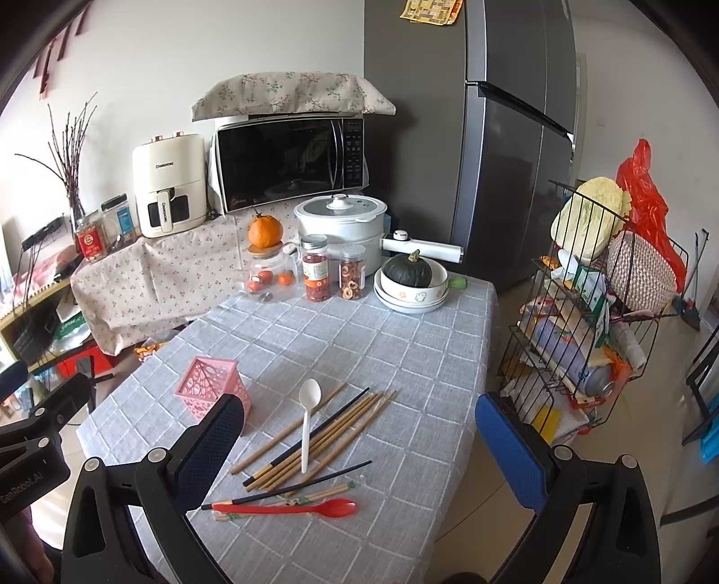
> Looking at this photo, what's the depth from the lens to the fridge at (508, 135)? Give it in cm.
62.0 cm.
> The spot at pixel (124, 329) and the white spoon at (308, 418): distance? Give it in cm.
72.8 cm.
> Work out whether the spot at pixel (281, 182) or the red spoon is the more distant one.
The spot at pixel (281, 182).
